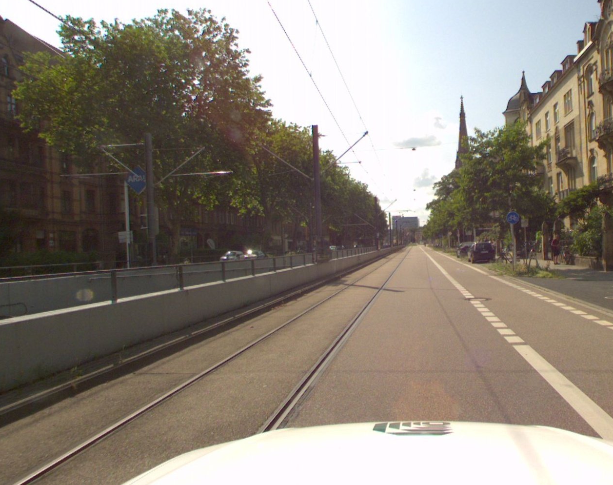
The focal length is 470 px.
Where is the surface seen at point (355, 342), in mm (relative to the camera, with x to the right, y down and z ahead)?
(821, 1557, 7422)

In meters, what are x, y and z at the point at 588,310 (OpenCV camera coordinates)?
(6.22, 1.49, 9.40)

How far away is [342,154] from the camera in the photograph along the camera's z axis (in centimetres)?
2194

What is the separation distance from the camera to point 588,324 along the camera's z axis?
7769 mm

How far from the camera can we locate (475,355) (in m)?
6.13

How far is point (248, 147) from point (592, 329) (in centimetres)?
3713

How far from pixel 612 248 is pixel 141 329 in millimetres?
18506

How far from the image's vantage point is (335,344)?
756cm

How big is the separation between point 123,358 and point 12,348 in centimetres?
136

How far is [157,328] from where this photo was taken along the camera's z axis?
846 centimetres

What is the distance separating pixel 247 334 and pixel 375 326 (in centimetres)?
235

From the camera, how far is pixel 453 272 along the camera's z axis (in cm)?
2351

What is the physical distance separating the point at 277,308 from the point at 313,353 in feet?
18.9

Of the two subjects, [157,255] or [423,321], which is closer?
[423,321]

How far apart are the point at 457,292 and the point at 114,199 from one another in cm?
5099

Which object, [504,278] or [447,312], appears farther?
[504,278]

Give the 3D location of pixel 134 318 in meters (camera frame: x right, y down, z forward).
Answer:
(-2.49, 1.14, 7.90)

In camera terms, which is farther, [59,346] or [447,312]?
[447,312]

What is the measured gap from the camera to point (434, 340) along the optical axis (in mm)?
7242

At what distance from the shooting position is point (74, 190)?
165 ft

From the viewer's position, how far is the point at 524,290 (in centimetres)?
1397

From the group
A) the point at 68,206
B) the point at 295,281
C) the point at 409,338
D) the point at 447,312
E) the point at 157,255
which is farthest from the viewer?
the point at 68,206

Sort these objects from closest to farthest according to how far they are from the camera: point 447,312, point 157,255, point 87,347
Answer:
point 87,347 → point 447,312 → point 157,255
